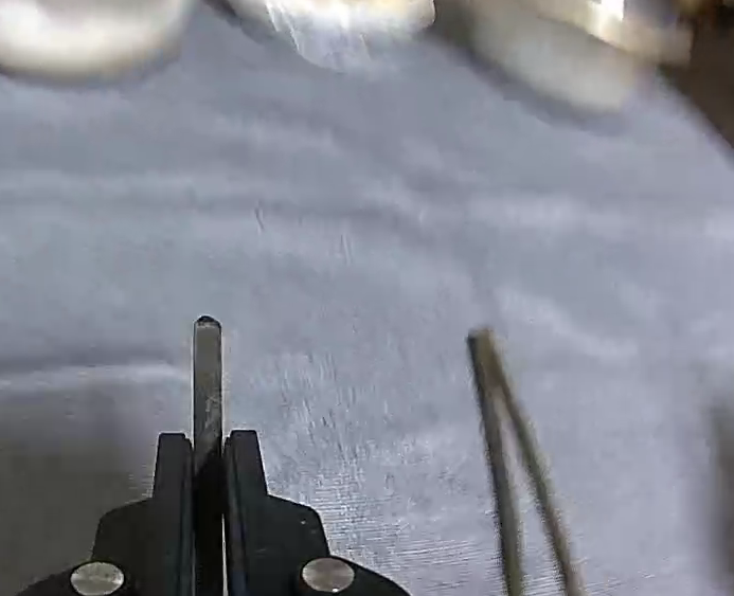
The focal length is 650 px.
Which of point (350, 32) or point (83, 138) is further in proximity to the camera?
point (350, 32)

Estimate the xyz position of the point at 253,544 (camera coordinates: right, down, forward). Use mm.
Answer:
(-14, 34, 84)

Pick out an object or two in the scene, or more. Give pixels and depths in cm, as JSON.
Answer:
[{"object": "chopstick", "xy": [209, 379], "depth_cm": 13.6}]

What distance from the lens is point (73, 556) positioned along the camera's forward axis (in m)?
0.189

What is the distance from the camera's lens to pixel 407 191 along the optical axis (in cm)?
37.9

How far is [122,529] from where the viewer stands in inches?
3.43

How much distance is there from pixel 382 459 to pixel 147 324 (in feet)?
0.369

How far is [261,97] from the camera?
40.3 cm

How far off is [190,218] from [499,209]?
0.191 meters

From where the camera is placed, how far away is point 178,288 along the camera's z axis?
0.279 meters

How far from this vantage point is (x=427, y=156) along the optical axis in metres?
0.413

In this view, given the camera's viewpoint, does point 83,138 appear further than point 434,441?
Yes

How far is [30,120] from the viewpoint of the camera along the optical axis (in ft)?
1.065

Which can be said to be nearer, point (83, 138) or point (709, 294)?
point (83, 138)

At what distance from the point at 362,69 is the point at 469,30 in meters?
0.115

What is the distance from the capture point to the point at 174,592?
7.5 centimetres

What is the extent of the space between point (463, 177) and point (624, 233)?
0.125 metres

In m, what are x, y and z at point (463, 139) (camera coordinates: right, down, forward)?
(0.070, -0.108, 0.441)
